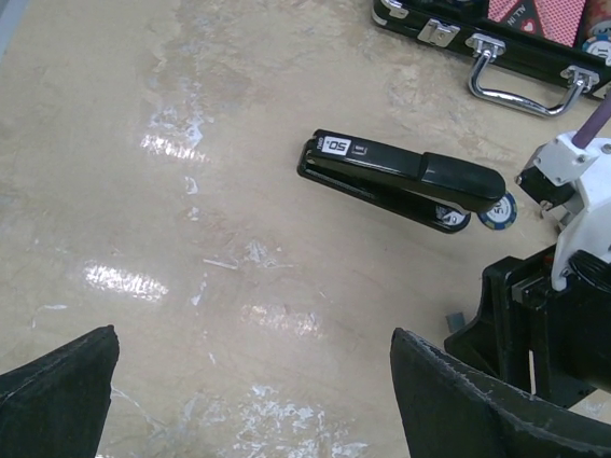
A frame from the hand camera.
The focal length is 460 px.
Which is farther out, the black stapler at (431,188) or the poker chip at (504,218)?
poker chip
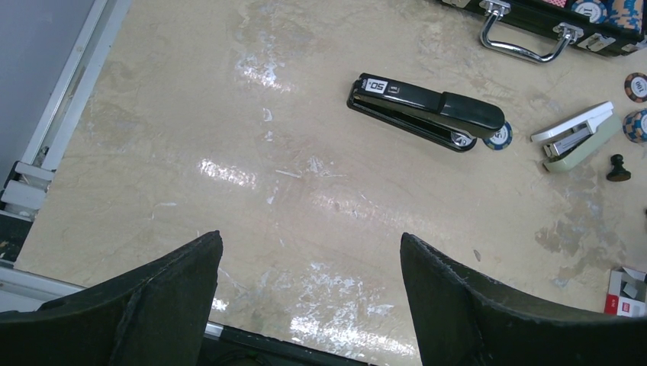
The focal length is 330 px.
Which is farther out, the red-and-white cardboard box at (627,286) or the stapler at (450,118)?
red-and-white cardboard box
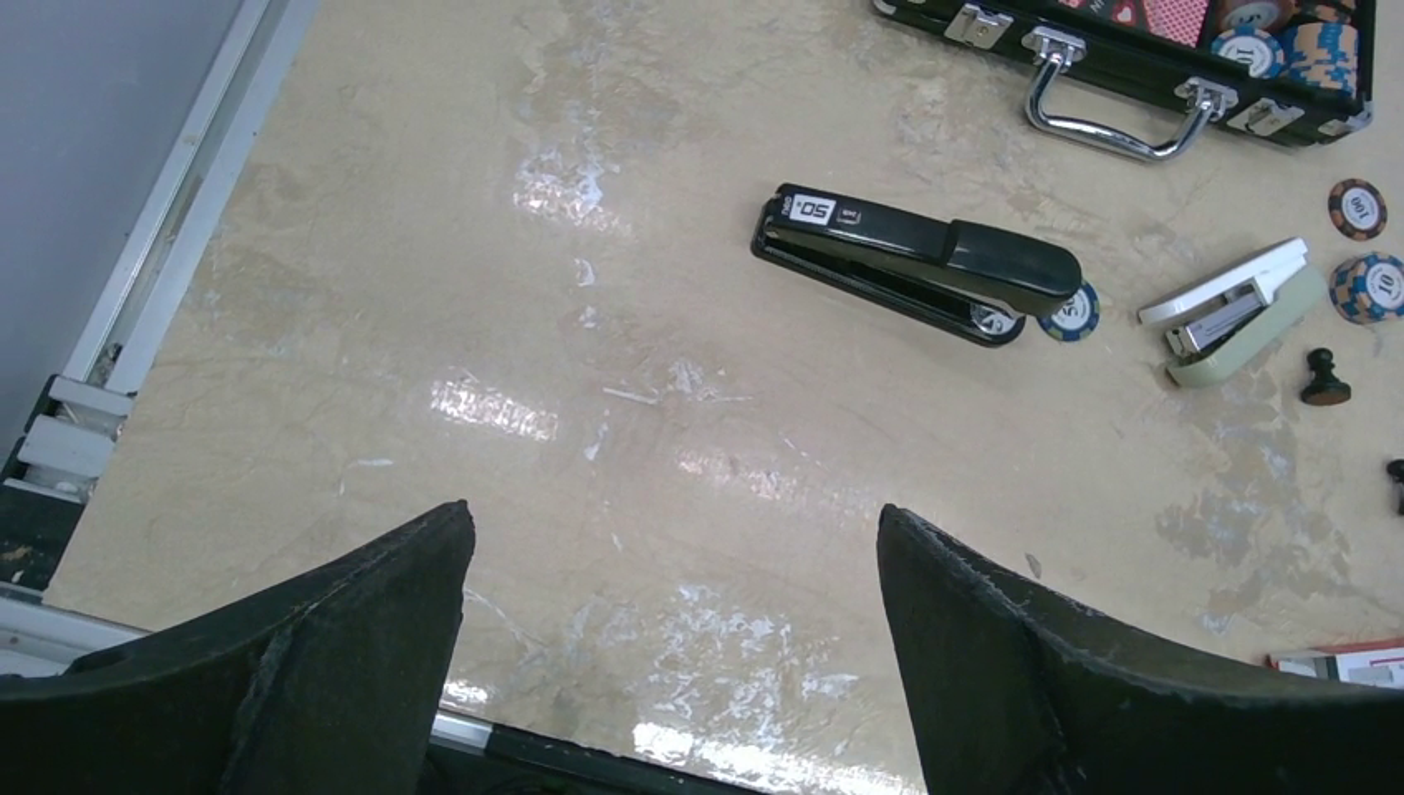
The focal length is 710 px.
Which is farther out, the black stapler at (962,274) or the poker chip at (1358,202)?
poker chip
